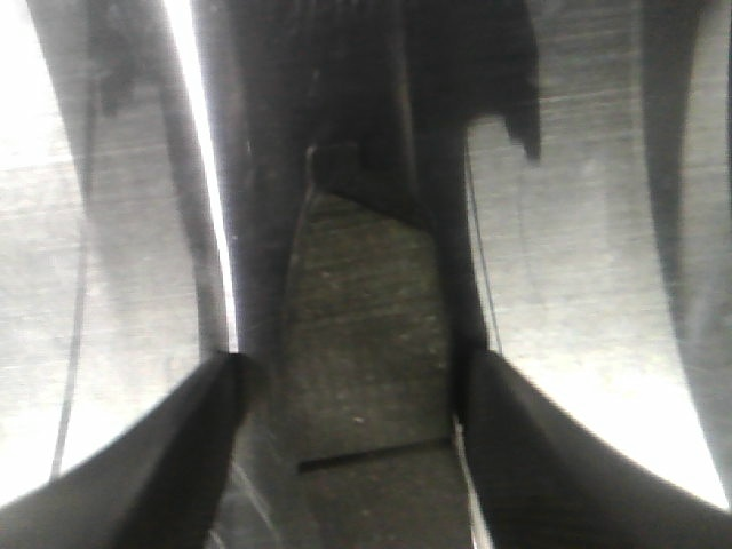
| the surface at (428,504) depth (cm) | 11.6 |
| extra depth of the surface at (693,461) over the surface at (129,436) (cm) | 4.7 |
| range the surface at (450,232) to the surface at (428,504) (cm) | 5.6 |
| the surface at (46,300) z distance from camera (cm) | 12.0 |
| the surface at (450,232) z distance from camera (cm) | 11.6 |
| distance camera to the surface at (683,212) (cm) | 12.0 |
